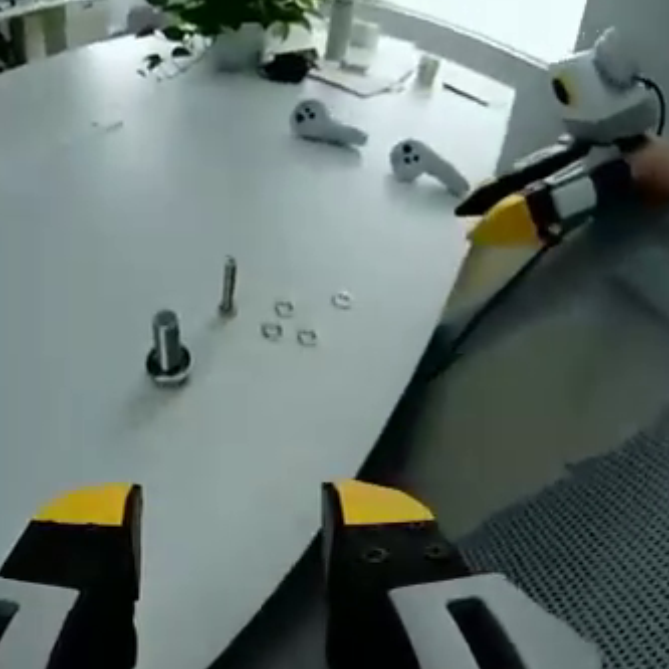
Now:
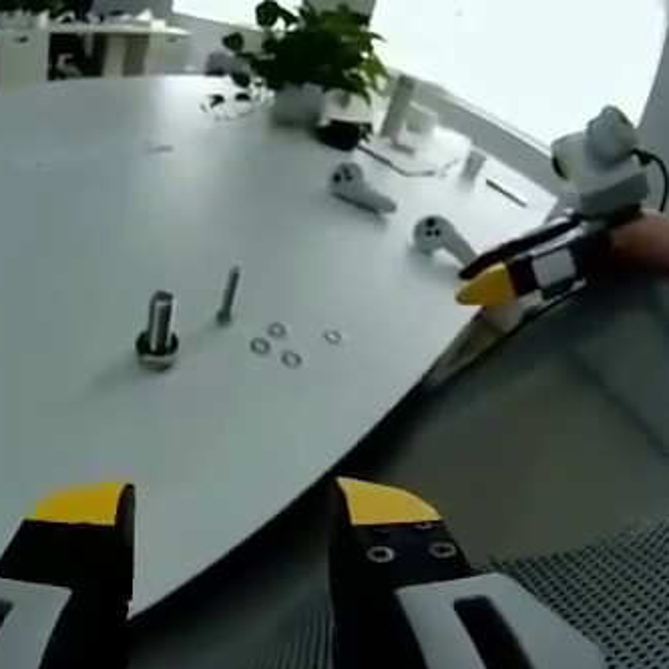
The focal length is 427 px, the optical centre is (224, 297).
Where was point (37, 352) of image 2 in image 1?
[45, 402]
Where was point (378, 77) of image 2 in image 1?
[314, 0]
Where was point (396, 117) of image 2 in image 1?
[340, 37]
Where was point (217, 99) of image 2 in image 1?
[154, 59]
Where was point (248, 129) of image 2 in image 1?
[192, 84]
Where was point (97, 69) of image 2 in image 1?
[19, 53]
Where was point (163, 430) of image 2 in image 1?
[200, 453]
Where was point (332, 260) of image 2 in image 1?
[317, 212]
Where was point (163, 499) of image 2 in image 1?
[221, 526]
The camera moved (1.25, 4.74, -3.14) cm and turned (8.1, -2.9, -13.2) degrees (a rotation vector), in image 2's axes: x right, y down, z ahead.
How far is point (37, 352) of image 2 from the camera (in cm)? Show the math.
Same point in image 1: (45, 402)
Lens distortion: too large to triangulate
Depth ≈ 33.9 cm
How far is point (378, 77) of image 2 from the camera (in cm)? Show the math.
Same point in image 1: (314, 0)
Lens distortion: too large to triangulate
Depth ≈ 97.8 cm
